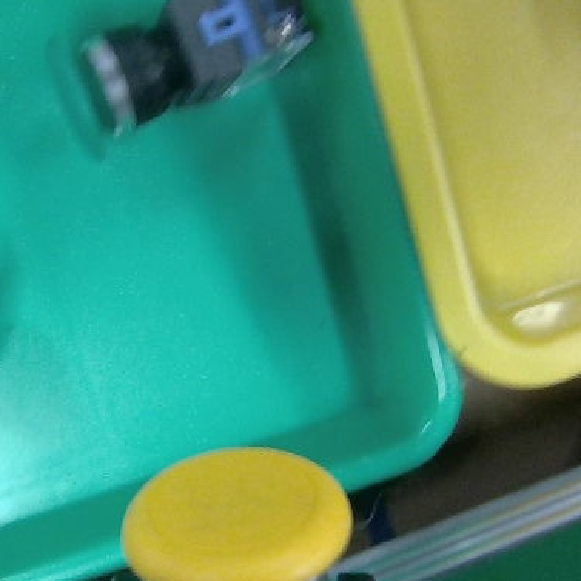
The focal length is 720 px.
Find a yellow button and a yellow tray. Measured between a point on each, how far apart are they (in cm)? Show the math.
Yellow button: pixel (233, 527), depth: about 12.7 cm
Yellow tray: pixel (530, 99), depth: about 26.1 cm
Gap across the image: about 17.0 cm
Depth gap = 26.1 - 12.7 = 13.4 cm
Total distance = sqrt(gap across the image^2 + depth gap^2) = sqrt(17.0^2 + 13.4^2) = 21.6 cm
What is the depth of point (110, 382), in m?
0.27
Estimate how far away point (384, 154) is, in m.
0.24
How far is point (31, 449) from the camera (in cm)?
26.8
